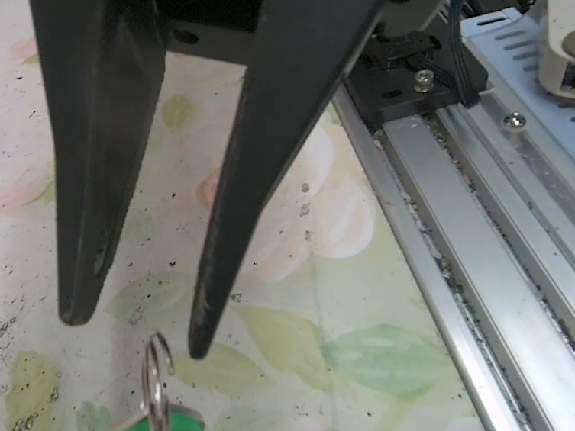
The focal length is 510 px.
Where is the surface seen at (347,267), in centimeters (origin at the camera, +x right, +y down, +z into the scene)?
(2.5, 2.3, 26.2)

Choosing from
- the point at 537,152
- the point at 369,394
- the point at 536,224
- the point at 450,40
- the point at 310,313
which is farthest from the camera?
the point at 450,40

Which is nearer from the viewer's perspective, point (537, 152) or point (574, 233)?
point (574, 233)

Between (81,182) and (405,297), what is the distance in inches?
7.37

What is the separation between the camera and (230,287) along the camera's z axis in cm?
9.6

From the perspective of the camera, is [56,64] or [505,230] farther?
[505,230]

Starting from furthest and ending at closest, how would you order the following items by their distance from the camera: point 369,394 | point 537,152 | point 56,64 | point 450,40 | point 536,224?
1. point 450,40
2. point 537,152
3. point 536,224
4. point 369,394
5. point 56,64

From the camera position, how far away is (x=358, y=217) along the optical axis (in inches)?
11.07

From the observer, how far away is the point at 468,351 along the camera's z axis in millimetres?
233

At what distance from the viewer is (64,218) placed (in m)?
0.090

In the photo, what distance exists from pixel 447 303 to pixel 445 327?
1.2cm

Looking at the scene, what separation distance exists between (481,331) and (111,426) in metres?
0.165

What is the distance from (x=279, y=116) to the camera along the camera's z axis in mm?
90

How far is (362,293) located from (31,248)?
188 mm

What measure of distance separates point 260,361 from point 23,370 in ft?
0.387

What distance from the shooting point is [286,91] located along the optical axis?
9.0 centimetres

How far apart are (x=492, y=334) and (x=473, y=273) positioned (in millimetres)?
28

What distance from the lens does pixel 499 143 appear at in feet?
0.991

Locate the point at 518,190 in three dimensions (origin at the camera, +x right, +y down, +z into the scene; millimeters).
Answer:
(107, -12, 283)

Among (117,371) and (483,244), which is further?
(483,244)

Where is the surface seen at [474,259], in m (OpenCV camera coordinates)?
(0.080, 0.019, 0.261)

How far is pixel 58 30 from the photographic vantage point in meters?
0.084

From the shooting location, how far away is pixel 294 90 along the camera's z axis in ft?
0.294
